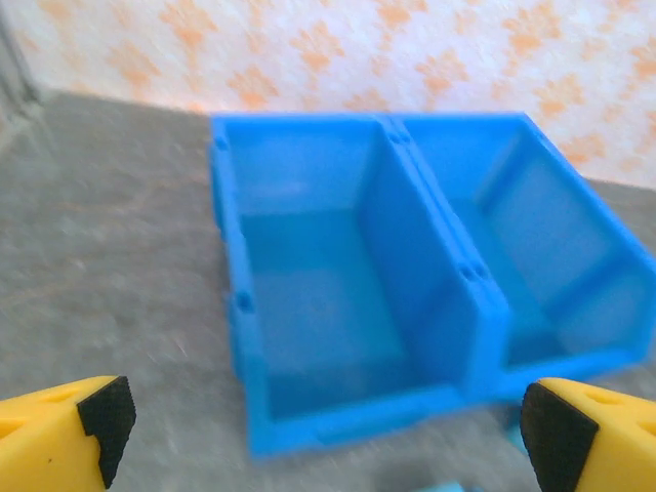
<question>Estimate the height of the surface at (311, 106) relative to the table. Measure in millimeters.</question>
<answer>27 millimetres.</answer>
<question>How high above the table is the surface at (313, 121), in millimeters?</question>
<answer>110 millimetres.</answer>
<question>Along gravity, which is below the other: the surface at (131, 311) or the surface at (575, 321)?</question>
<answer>The surface at (131, 311).</answer>
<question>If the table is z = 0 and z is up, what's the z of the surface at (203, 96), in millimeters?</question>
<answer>15 millimetres.</answer>
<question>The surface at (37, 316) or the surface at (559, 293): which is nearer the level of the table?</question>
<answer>The surface at (37, 316).</answer>
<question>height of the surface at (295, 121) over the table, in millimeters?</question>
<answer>110 millimetres.</answer>
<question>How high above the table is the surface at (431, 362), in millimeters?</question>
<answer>38 millimetres.</answer>
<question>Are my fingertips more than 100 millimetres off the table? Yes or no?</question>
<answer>Yes.</answer>
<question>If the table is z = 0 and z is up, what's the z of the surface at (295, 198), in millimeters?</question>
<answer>21 millimetres.</answer>
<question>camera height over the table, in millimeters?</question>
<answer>308 millimetres.</answer>
